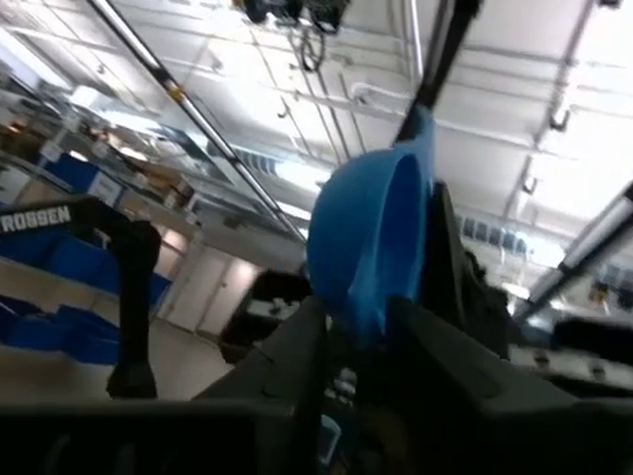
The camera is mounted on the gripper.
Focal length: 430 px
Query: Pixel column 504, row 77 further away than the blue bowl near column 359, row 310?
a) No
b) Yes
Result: b)
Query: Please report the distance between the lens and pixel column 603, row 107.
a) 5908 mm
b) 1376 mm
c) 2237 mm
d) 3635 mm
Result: c)
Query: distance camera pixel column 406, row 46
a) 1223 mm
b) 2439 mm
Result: b)
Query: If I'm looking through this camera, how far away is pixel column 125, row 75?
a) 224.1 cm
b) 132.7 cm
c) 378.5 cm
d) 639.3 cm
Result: c)
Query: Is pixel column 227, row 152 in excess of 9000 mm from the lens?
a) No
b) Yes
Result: a)
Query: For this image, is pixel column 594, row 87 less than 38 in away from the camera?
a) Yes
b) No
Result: b)
